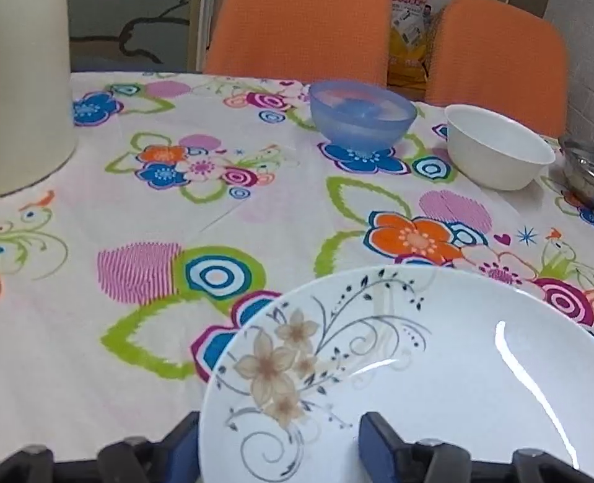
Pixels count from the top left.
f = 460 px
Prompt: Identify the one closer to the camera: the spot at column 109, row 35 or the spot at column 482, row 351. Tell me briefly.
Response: The spot at column 482, row 351 is in front.

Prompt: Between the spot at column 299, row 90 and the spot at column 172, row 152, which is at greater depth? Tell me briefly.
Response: Farther: the spot at column 299, row 90

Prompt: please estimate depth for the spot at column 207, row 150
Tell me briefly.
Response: That's 0.380 metres.

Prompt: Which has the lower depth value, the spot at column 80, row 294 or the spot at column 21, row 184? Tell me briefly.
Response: the spot at column 80, row 294

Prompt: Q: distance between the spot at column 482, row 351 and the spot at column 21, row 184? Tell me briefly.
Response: It's about 0.327 metres.

